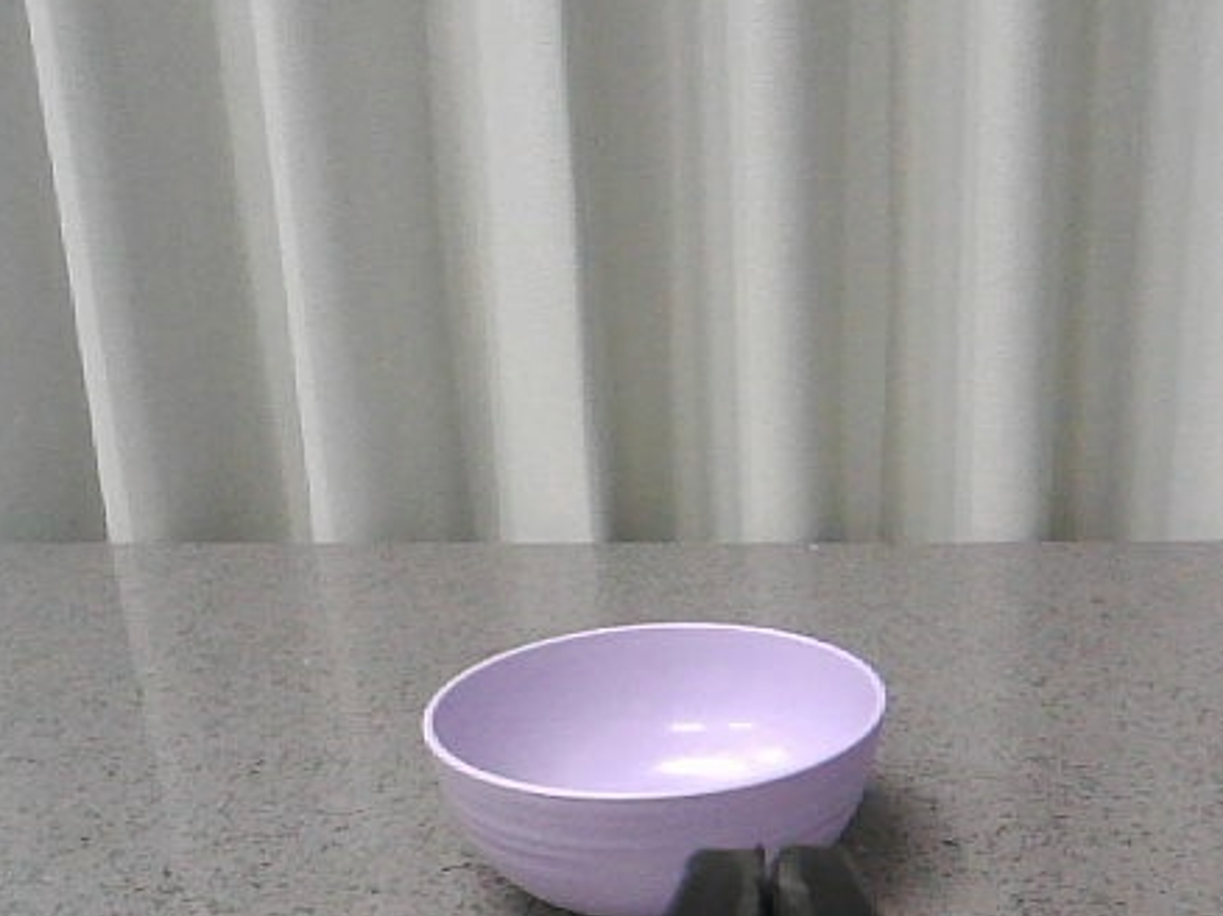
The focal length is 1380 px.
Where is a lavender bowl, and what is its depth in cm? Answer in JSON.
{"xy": [601, 752], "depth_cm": 45.0}
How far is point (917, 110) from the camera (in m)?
0.74
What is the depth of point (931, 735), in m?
0.52
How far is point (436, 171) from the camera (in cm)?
77.8
